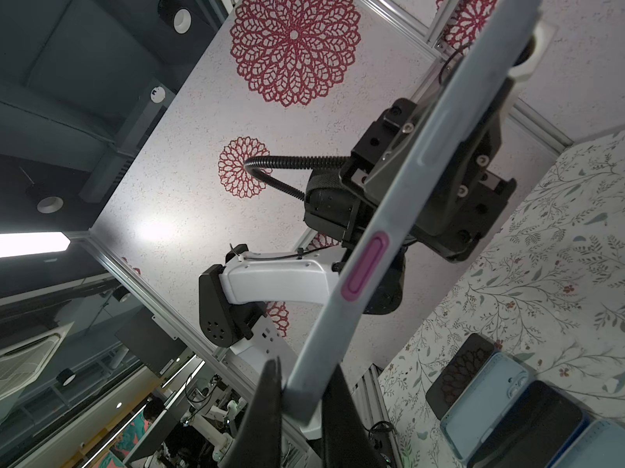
Query: How much reach is still needed along the approach axis to get level with the phone case seen at <402, 202>?
(1) 13 mm
(2) 27 mm
Result: (1) 13 mm
Query: Which side of the fingers is the phone case seen at <402, 202> on, and how far over?
(1) right 31 mm
(2) left 31 mm
Result: (1) right 31 mm
Query: Vertical offset of the phone case seen at <402, 202> w.r.t. gripper axis, gripper frame.
(1) up 58 mm
(2) down 58 mm
Result: (1) up 58 mm
